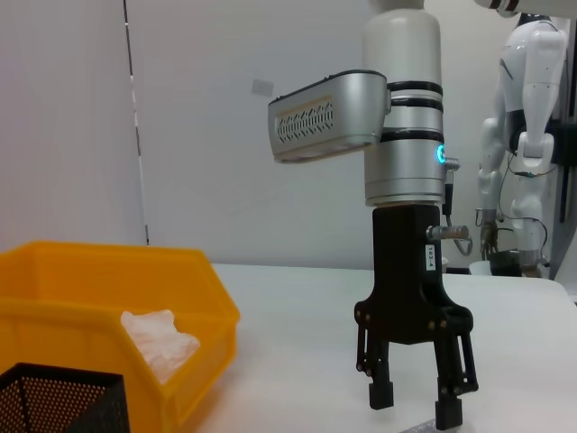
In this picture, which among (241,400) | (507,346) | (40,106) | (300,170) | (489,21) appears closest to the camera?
(241,400)

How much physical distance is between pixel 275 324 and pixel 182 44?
42.9 centimetres

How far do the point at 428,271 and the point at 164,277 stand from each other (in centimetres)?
24.5

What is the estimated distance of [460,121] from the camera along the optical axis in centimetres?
238.7

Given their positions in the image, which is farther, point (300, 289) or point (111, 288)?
point (300, 289)

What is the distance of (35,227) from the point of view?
0.623 metres

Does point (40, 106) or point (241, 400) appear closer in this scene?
point (241, 400)

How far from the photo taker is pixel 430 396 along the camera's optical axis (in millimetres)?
474

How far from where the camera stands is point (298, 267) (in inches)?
32.10

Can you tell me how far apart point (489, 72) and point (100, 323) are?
2.266 m

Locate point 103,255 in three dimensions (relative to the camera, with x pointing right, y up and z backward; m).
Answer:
(-0.168, -0.035, -0.520)

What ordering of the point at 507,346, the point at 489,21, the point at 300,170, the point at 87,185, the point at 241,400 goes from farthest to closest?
1. the point at 489,21
2. the point at 300,170
3. the point at 87,185
4. the point at 507,346
5. the point at 241,400

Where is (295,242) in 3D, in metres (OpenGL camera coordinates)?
(0.020, -0.036, -0.827)

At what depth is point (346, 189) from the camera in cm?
79.2

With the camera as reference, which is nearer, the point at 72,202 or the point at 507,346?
the point at 507,346

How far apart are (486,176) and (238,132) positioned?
178.0cm

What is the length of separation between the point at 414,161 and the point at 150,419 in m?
0.256

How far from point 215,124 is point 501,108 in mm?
1629

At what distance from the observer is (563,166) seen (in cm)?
191.4

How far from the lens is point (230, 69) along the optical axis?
788mm

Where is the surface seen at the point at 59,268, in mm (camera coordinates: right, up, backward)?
(-216, -48, -536)

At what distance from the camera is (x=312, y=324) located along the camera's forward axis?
62.1 cm

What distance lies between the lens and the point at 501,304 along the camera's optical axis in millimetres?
656
